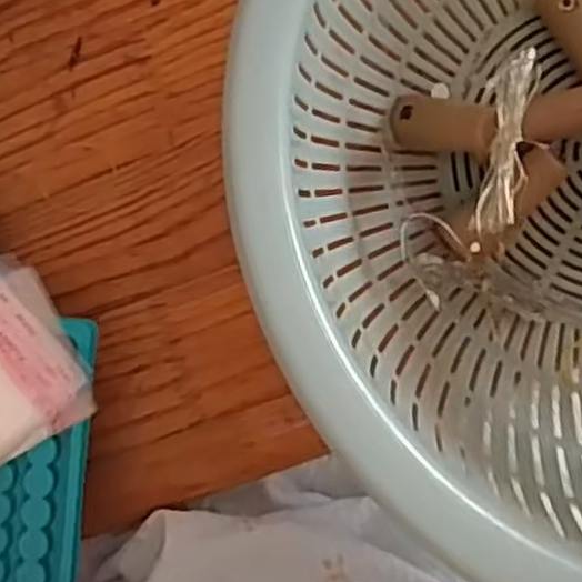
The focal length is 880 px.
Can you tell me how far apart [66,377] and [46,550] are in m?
0.07

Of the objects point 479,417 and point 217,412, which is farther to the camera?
point 217,412

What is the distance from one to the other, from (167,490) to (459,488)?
0.493 ft

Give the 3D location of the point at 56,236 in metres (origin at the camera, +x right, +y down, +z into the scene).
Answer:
(-0.099, -0.023, 0.365)

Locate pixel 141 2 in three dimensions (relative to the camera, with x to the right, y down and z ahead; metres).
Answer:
(-0.064, -0.124, 0.361)

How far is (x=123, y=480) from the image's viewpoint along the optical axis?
0.37m

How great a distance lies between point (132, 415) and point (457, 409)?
0.13m

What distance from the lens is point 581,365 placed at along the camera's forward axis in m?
0.36

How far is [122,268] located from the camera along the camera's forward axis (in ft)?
1.22

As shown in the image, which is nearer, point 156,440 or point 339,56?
point 339,56

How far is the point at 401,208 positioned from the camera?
1.146ft

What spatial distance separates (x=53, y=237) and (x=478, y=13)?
0.20 m

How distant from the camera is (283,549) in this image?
14.51 inches

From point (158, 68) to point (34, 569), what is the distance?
0.665ft

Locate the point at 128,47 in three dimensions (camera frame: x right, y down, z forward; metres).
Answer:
(-0.070, -0.105, 0.363)

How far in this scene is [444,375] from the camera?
0.33m

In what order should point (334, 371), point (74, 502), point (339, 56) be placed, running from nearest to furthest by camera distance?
point (334, 371), point (339, 56), point (74, 502)

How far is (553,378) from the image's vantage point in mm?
353

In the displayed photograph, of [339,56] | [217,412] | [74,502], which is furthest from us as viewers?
[217,412]

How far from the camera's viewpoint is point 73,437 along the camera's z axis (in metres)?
0.34

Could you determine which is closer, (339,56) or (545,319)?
(339,56)

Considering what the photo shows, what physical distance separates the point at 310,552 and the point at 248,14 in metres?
0.22

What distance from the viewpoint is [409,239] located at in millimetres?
350
